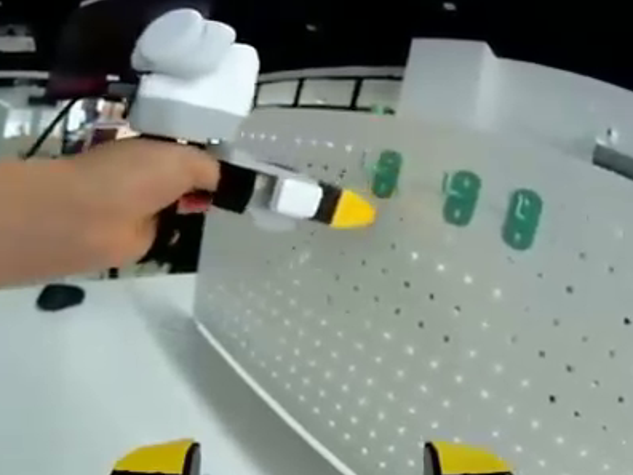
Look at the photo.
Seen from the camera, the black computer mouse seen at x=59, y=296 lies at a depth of 48.4 cm.
